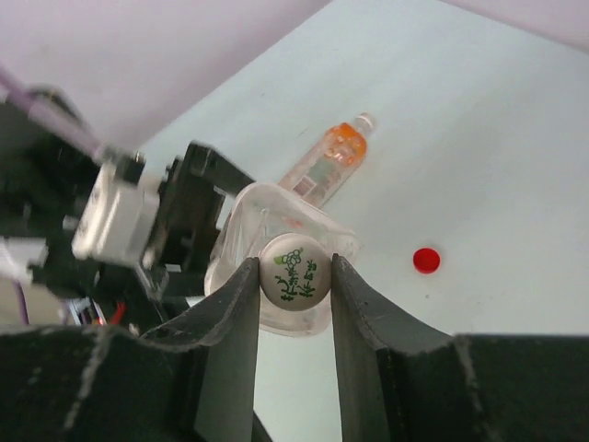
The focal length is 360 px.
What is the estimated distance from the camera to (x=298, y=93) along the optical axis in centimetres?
66.5

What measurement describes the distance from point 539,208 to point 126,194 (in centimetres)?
46.9

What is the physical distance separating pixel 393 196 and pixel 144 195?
382 millimetres

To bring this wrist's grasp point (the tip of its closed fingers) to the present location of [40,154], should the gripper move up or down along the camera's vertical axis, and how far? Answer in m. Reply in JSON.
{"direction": "up", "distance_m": 0.061}

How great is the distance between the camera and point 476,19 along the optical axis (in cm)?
62.8

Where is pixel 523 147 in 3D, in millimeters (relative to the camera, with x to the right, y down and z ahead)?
(309, -104, 491)

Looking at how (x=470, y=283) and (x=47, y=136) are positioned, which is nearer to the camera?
(x=47, y=136)

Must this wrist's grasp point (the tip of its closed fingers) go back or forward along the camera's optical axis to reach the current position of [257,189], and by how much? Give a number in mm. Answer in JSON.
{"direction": "forward", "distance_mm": 64}

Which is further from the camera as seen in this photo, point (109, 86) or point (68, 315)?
point (109, 86)

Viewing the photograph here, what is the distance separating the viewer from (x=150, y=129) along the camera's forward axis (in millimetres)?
764

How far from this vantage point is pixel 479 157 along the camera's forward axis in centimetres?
50.2

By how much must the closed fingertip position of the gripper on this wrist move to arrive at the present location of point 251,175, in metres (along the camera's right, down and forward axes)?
(-0.078, -0.097, 0.456)

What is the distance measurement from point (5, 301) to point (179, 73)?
533 mm

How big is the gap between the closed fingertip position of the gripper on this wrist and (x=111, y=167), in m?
0.121

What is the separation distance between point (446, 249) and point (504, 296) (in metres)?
0.085

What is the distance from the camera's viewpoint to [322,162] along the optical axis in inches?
20.00

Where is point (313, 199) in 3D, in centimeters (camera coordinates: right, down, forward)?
(2.0, -3.3, 49.8)

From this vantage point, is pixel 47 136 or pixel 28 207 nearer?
pixel 47 136

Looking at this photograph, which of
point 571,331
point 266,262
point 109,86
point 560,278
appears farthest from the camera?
point 109,86

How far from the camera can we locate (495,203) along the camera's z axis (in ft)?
1.527

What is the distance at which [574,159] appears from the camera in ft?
1.520

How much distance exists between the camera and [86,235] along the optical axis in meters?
0.193

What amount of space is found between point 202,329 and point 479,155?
524 mm

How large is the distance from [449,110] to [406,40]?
0.193 metres

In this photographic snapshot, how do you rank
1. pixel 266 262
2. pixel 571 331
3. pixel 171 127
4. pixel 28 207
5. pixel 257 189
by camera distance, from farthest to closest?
1. pixel 171 127
2. pixel 571 331
3. pixel 28 207
4. pixel 257 189
5. pixel 266 262

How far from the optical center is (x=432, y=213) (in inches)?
19.05

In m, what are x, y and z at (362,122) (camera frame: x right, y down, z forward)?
(0.095, -0.151, 0.537)
